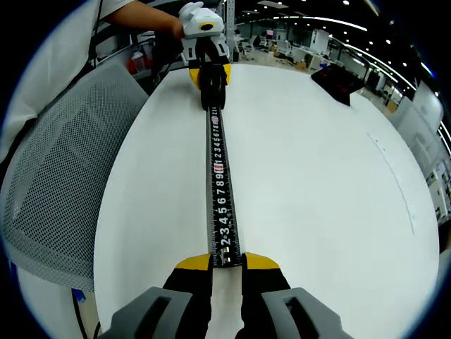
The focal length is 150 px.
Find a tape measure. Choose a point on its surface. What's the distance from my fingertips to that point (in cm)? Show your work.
Where the fingertips would meet: pixel (232, 247), depth ≈ 12.5 cm
Tape measure: pixel (226, 253), depth ≈ 11.2 cm
Forward = object depth - fingertip depth = 11.2 - 12.5 = -1.3 cm
Right of the fingertips ≈ -0.5 cm
Down from the fingertips ≈ 0.0 cm
Straight-line distance = sqrt(forward^2 + right^2 + down^2) = sqrt((-1.3)^2 + (-0.5)^2 + 0.0^2) = 1.4 cm
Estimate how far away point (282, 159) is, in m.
0.19
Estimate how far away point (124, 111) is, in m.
0.26
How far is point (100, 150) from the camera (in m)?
0.20
